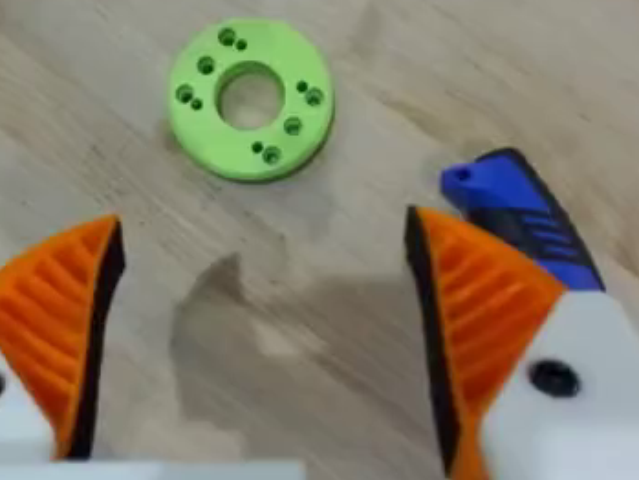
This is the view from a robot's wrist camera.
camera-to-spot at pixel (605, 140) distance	379 mm
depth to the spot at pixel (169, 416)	356 mm
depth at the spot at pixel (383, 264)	368 mm
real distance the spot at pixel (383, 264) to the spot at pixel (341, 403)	77 mm
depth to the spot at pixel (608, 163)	378 mm
